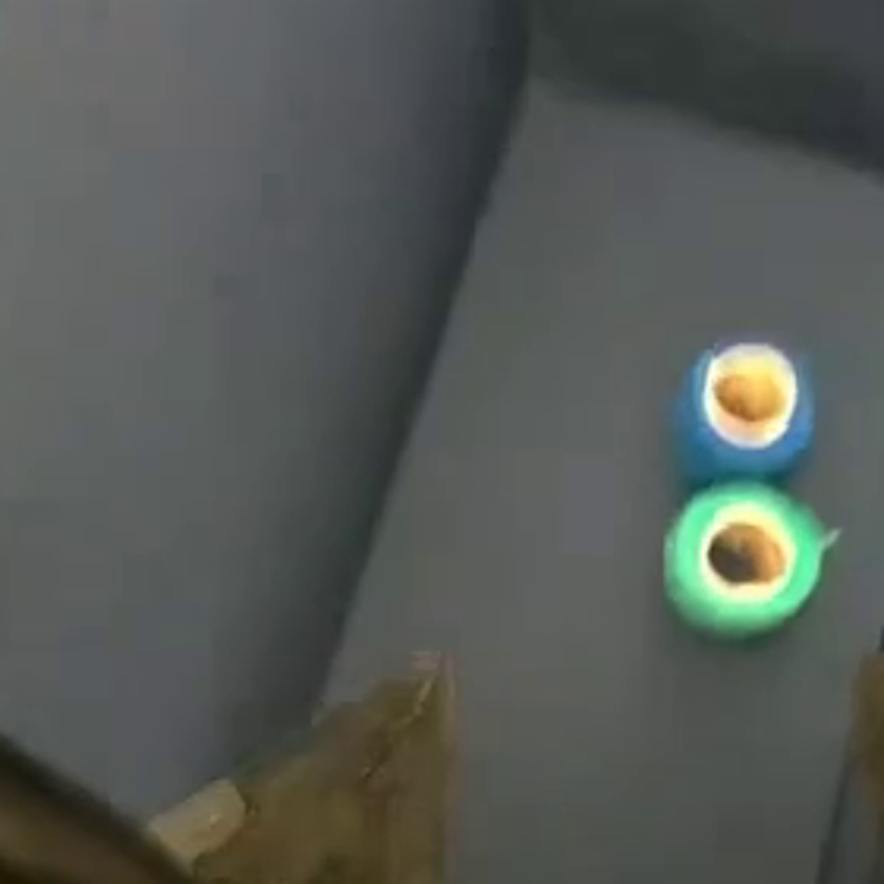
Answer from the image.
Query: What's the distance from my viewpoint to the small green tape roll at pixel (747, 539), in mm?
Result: Around 344 millimetres
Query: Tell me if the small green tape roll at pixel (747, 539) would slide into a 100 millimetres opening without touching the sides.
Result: Yep
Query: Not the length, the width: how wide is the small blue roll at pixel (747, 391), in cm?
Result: Around 4.6 centimetres
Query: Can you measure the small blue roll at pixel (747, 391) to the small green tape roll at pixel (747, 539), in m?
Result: Around 0.052 metres
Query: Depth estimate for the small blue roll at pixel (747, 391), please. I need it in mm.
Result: Around 354 millimetres
